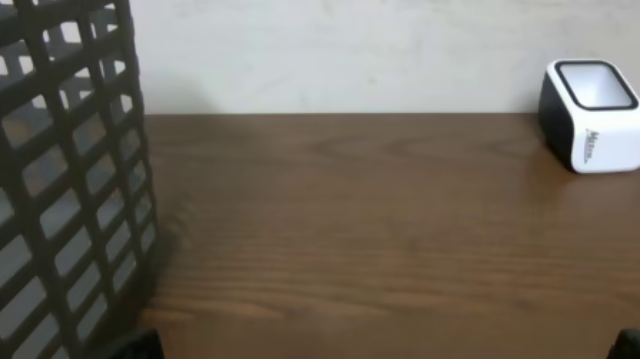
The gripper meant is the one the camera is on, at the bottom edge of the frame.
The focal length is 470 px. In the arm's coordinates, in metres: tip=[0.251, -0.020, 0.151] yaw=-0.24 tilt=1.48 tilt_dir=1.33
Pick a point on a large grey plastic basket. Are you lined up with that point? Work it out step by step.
Large grey plastic basket: pixel (23, 175)
Spot straight below the gripper: below the image
Error right in the image: about -0.147 m
Error up in the image: about 0.100 m
Image right, in the arm's axes = (cos(yaw), sin(yaw)) = (cos(-0.24), sin(-0.24)) = (0.971, -0.238)
Image up, in the arm's axes = (-sin(yaw), cos(yaw)) = (0.238, 0.971)
Move = error right * image right + error up * image up = -0.147 * (0.971, -0.238) + 0.100 * (0.238, 0.971) = (-0.119, 0.132) m
Goal = tip + move = (0.251, -0.020) + (-0.119, 0.132) = (0.132, 0.112) m
Length of the move = sqrt((-0.119)^2 + 0.132^2) = 0.178 m
Lined up (within 0.02 m)? 0.178 >= 0.02, so no
